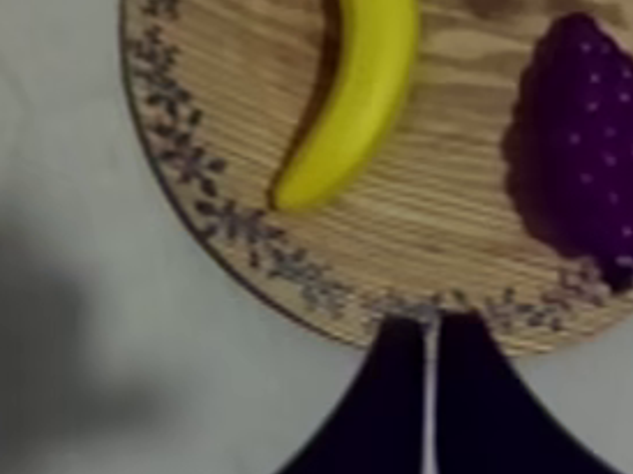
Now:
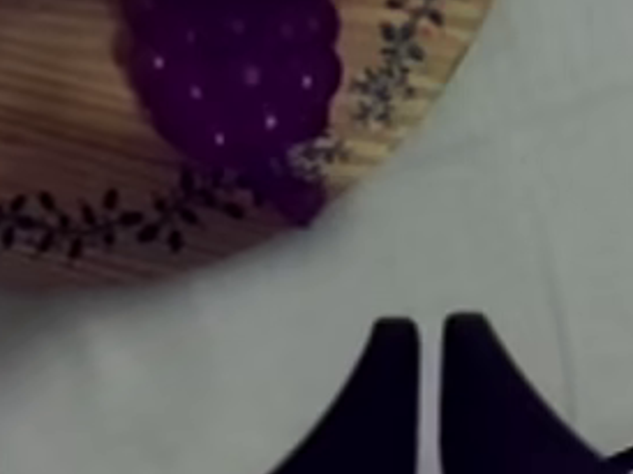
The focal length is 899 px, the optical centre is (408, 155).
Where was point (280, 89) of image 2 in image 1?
out of view
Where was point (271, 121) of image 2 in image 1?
out of view
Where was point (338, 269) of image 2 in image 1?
out of view
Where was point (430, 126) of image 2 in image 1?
out of view
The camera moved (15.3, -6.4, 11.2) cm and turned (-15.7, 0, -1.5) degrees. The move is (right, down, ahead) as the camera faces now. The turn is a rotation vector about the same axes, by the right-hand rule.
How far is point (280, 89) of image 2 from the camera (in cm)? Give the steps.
Same point in image 1: out of view, so can't triangulate
Depth: about 26.9 cm
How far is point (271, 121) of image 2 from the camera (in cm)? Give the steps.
Same point in image 1: out of view, so can't triangulate
Depth: about 27.1 cm
